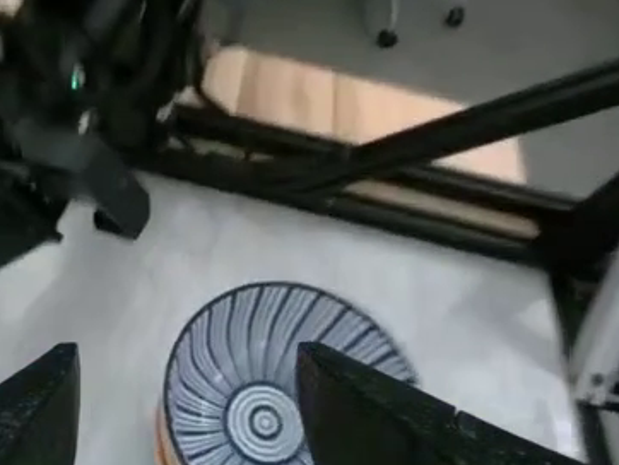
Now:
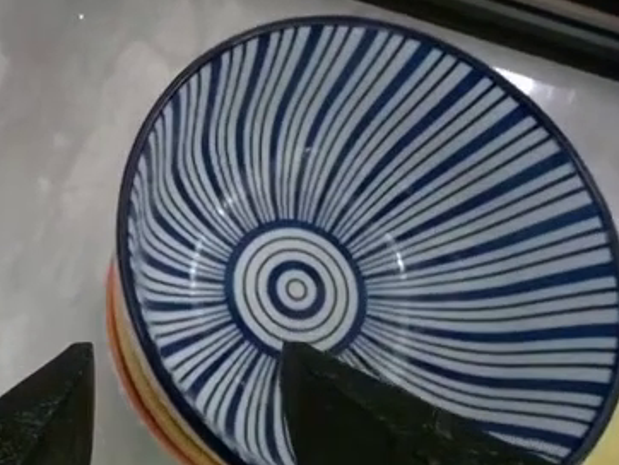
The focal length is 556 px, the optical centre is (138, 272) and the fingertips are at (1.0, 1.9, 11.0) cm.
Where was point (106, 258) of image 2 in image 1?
[154, 406]
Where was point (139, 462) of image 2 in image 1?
out of view
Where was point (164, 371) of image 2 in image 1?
out of view
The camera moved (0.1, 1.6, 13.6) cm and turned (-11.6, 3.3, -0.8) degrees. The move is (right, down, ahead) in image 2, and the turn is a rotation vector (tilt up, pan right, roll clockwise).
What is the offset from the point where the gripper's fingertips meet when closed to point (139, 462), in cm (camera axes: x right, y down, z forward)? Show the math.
In image 1: out of view, so can't triangulate
Depth by eye ≈ 21.0 cm
Right of the camera = (x - centre x) * depth / focal length = (139 - 138) * 21.0 / 556 = 0.0 cm
Down from the camera = (y - centre y) * depth / focal length = (462 - 272) * 21.0 / 556 = 7.2 cm
From the fingertips = (right, down, depth) - fingertips = (0.0, 7.2, 21.0) - (1.0, 1.9, 11.0) = (-1.0, 5.3, 10.0) cm
Between the fingers? no
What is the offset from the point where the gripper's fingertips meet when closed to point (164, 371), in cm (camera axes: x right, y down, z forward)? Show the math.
In image 1: out of view, so can't triangulate
Depth by eye ≈ 12.1 cm
Right of the camera = (x - centre x) * depth / focal length = (164 - 138) * 12.1 / 556 = 0.6 cm
Down from the camera = (y - centre y) * depth / focal length = (371 - 272) * 12.1 / 556 = 2.2 cm
From the fingertips = (right, down, depth) - fingertips = (0.6, 2.2, 12.1) - (1.0, 1.9, 11.0) = (-0.4, 0.3, 1.1) cm
Between the fingers? maybe
